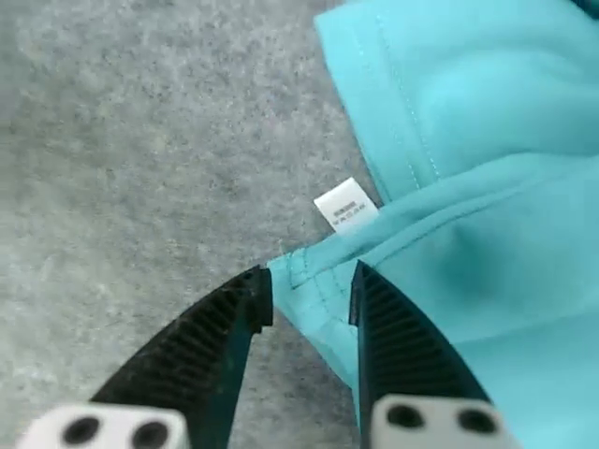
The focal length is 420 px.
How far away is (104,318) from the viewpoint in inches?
7.02

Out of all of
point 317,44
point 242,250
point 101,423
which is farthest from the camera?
point 242,250

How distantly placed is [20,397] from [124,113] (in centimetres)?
15.4

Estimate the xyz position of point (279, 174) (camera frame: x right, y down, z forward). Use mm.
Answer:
(-5, -15, 146)

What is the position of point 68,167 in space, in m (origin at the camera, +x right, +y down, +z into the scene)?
(-0.080, -0.018, 0.153)

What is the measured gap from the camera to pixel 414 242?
144 millimetres

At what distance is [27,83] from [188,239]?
0.074 meters

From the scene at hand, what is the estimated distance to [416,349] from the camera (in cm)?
9.5

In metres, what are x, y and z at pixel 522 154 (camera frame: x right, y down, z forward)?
(0.073, -0.020, 0.136)

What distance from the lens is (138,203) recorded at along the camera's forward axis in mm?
156

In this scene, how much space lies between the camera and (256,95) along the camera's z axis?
13.6cm

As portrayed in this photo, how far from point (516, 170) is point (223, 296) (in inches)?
3.92

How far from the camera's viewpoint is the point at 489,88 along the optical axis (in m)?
0.131

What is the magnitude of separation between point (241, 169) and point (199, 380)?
3.04 inches

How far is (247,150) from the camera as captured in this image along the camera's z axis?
144 mm

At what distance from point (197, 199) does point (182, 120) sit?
2.8 centimetres

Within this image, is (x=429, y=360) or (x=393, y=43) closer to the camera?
(x=429, y=360)

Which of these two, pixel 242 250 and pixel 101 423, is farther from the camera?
pixel 242 250

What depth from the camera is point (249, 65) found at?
13.3cm

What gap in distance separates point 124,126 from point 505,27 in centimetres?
12.3

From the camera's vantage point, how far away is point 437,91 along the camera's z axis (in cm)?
13.3

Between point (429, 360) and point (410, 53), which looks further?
point (410, 53)

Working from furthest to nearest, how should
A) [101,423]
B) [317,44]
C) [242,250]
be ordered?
[242,250]
[317,44]
[101,423]
